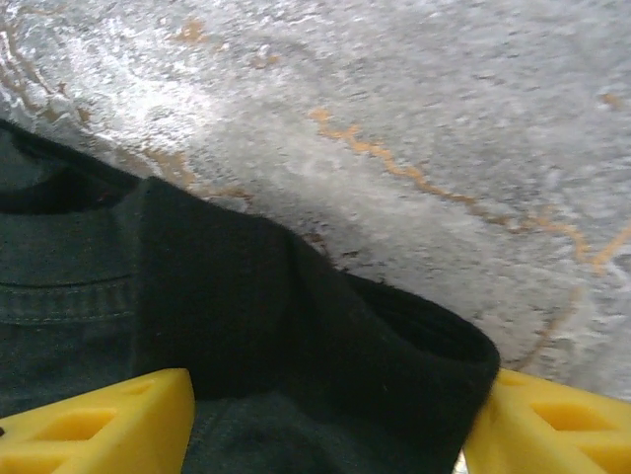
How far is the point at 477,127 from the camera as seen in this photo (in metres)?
0.086

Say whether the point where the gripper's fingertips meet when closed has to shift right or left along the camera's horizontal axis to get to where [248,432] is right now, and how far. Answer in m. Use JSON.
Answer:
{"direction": "left", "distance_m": 0.019}

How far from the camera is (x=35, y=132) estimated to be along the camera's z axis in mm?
134

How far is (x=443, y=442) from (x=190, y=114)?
0.106 metres

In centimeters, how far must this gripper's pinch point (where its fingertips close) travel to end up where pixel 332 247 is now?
3.4

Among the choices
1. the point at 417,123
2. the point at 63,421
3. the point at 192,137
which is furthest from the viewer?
the point at 192,137

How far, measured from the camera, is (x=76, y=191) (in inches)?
4.68

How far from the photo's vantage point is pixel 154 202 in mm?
85

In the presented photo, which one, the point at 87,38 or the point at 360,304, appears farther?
the point at 87,38

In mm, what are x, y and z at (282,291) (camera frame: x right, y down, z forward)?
(-8, 13, 89)

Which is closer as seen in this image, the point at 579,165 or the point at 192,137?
the point at 579,165

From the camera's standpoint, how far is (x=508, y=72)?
3.24 inches

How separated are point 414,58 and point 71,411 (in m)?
0.102

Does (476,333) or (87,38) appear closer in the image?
(476,333)

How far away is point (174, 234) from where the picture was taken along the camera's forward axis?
3.29 inches

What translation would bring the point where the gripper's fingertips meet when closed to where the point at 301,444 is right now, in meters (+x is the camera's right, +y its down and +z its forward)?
(-0.005, 0.018, 0.005)

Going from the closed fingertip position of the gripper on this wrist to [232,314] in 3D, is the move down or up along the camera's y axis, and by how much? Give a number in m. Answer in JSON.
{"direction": "up", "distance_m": 0.018}

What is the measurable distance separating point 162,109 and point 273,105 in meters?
0.037

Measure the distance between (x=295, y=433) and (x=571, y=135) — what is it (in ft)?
0.310

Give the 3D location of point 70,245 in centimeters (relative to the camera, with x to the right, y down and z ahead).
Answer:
(-6.7, 0.2, 10.3)

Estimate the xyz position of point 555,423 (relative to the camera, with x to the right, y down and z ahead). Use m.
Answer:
(0.045, 0.035, 0.072)

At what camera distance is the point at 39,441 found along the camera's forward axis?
0.061 meters

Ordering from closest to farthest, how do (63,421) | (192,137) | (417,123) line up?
(63,421)
(417,123)
(192,137)

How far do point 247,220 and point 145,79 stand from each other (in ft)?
0.204

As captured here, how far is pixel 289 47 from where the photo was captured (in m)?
0.099

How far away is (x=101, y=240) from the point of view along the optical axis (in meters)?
0.103
